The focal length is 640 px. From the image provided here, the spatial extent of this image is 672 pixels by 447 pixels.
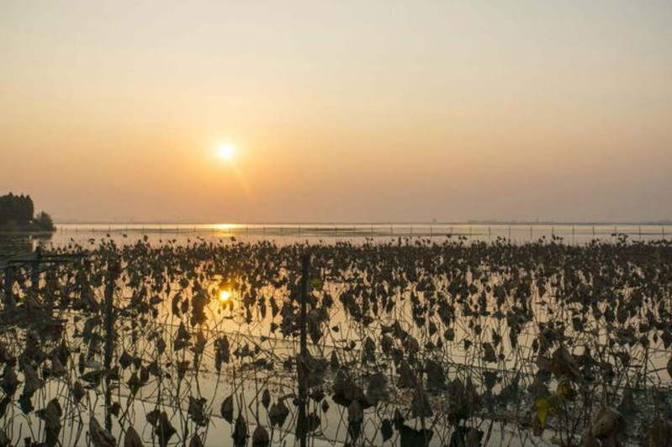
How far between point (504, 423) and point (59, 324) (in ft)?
17.0

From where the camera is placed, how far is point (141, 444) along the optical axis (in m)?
4.92

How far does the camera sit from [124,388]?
9320 mm

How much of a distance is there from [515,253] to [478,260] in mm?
6968

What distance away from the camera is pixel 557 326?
11.3m

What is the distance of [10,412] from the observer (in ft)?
26.4

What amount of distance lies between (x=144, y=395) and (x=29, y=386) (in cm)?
278

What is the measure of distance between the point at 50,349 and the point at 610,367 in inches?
338

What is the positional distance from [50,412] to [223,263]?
2278 cm

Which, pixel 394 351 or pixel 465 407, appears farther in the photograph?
pixel 394 351

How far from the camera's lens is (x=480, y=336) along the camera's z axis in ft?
41.0

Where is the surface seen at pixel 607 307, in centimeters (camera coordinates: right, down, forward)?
(502, 156, 1179)

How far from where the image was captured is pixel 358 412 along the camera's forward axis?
6.60m

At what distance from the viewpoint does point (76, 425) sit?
7.76m

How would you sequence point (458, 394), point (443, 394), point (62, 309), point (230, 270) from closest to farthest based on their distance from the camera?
1. point (458, 394)
2. point (443, 394)
3. point (62, 309)
4. point (230, 270)

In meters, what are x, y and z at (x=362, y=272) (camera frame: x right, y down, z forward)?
(1.06, 2.00, 25.89)

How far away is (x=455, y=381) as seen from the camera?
287 inches

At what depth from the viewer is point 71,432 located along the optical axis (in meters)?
7.20

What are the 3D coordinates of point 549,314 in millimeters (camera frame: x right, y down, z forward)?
(5575, 2381, 16656)

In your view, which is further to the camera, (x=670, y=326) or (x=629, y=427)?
(x=670, y=326)

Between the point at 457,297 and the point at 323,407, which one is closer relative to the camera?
the point at 323,407

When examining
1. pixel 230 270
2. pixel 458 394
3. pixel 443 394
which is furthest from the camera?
pixel 230 270

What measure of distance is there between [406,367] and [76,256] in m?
12.9
